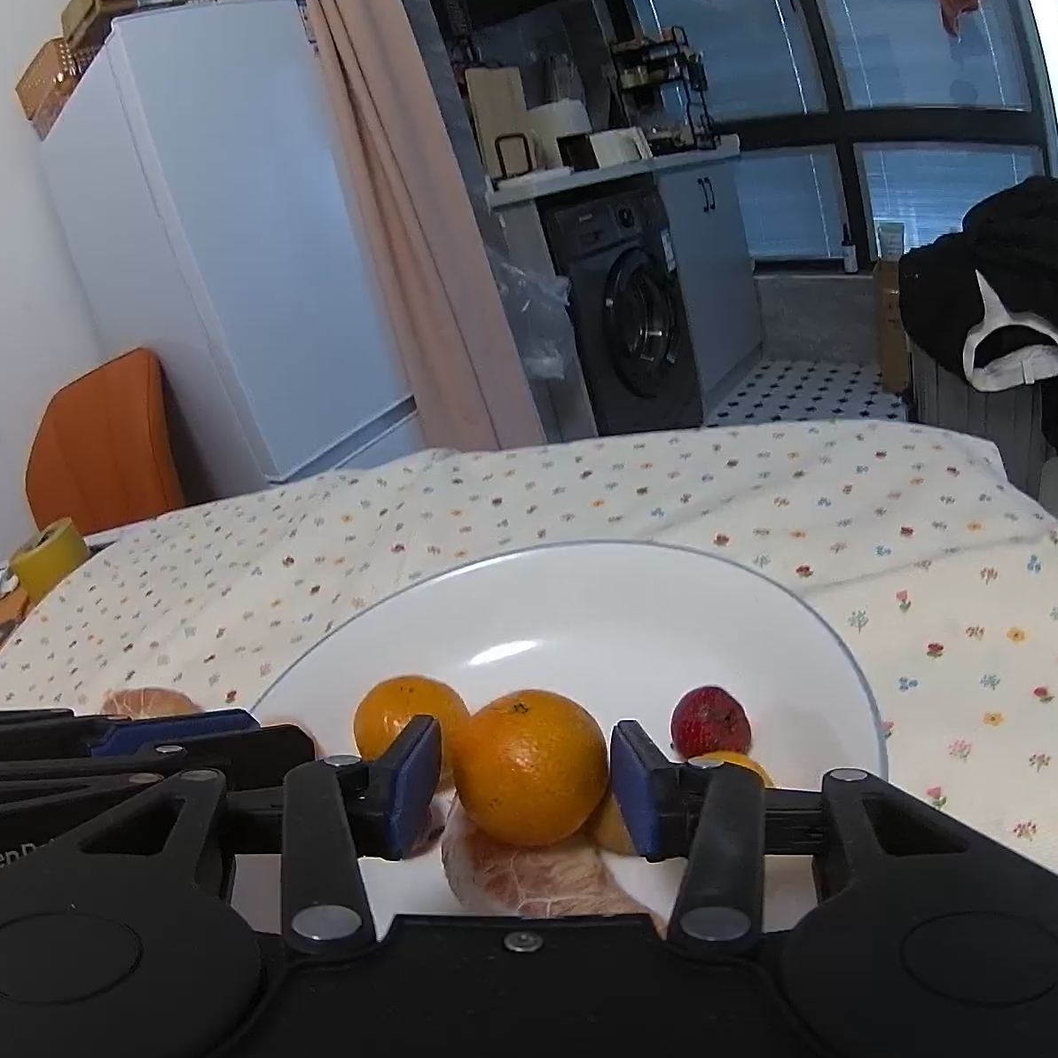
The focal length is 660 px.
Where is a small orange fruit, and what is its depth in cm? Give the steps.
Position in the image: (530, 758)
Endpoints: (530, 690), (530, 845)
Apparent span = 845 - 690 = 155 px
True span ≈ 3.4 cm
Distance = focal length × true span / apparent span = 660 × 3.4 / 155 = 14.5 cm
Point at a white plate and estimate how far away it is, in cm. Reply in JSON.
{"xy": [619, 626], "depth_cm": 24.0}
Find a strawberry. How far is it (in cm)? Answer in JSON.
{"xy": [708, 718], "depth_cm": 18.5}
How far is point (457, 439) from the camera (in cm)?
125.8
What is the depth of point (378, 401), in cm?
116.2
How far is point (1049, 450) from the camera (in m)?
0.78
